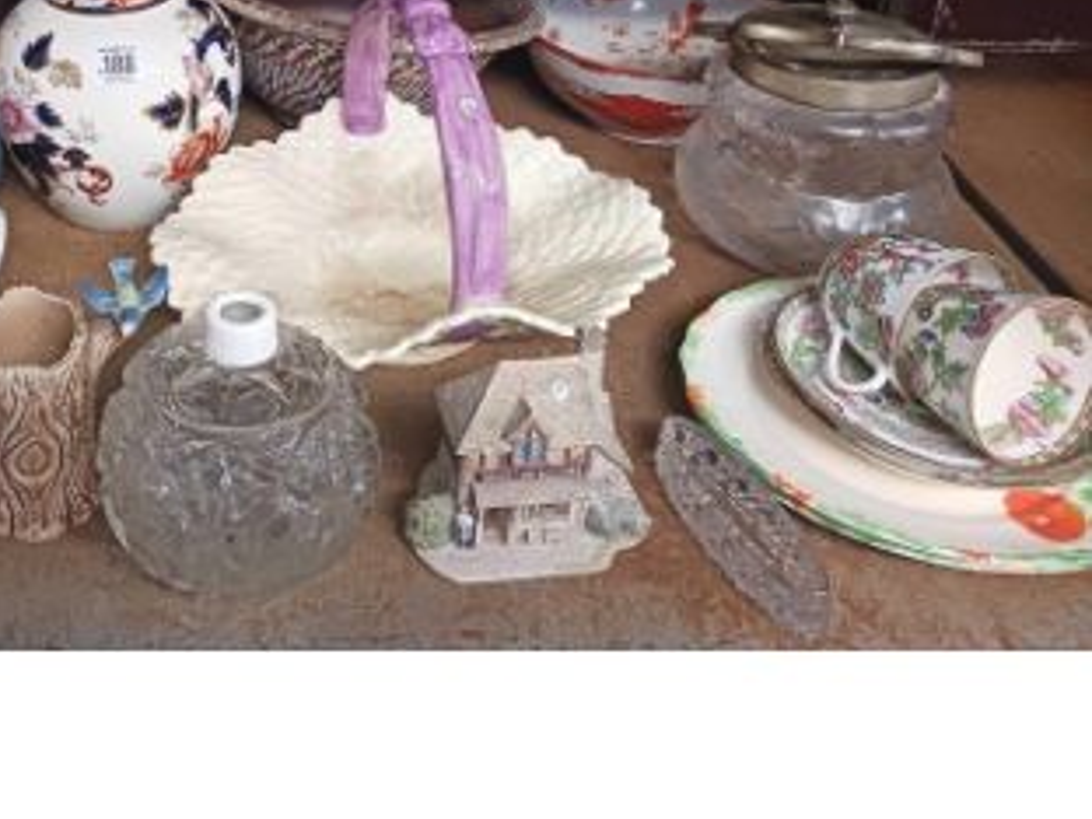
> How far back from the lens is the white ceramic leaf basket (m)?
1.28 metres
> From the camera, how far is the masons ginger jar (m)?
1.21 metres
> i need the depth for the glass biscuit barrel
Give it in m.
1.24 metres
